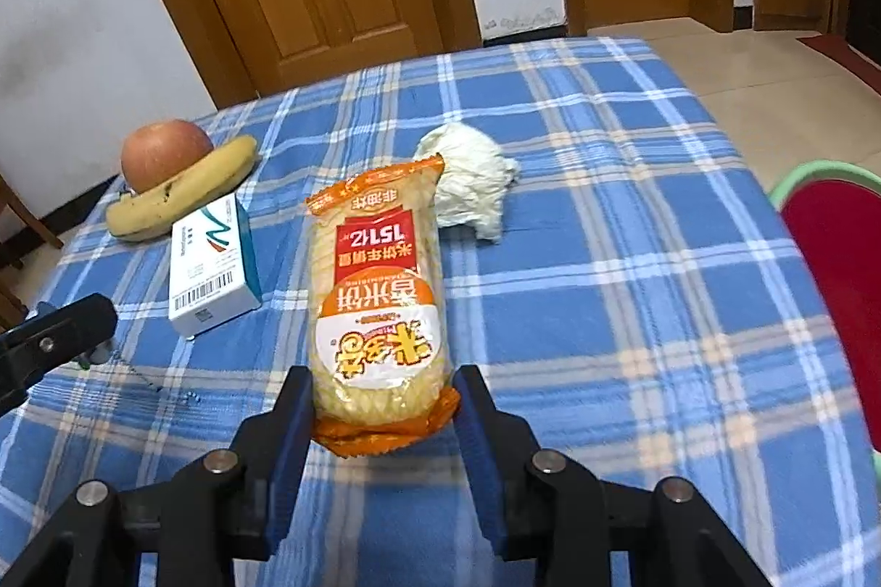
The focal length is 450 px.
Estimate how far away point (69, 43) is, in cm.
115.6
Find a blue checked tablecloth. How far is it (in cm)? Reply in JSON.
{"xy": [597, 314], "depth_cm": 17.4}
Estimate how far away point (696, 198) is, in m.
0.193
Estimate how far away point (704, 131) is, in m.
0.222
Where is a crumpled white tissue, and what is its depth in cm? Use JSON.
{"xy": [470, 177], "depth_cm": 20.1}
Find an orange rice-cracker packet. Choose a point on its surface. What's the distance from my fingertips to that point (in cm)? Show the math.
Where the fingertips would meet: pixel (384, 388), depth ~ 12.9 cm
Orange rice-cracker packet: pixel (375, 298), depth ~ 12.5 cm
Ahead = object depth - fingertip depth = 12.5 - 12.9 = -0.4 cm
Right of the fingertips ~ -0.3 cm
Down from the fingertips ~ -2.7 cm
Straight-line distance = sqrt(ahead**2 + right**2 + down**2) = sqrt((-0.4)**2 + (-0.3)**2 + (-2.7)**2) = 2.7 cm
